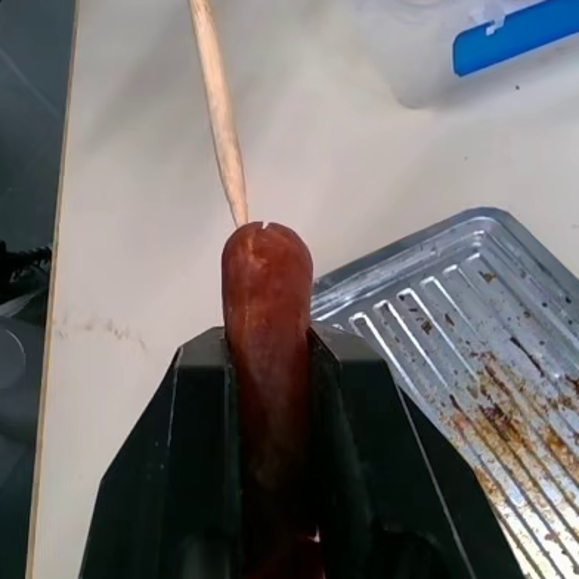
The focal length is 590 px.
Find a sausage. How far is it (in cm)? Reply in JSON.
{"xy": [266, 260], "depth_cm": 8.8}
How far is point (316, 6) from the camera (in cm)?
39.3
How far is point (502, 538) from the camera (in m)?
0.059
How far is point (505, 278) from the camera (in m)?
0.245
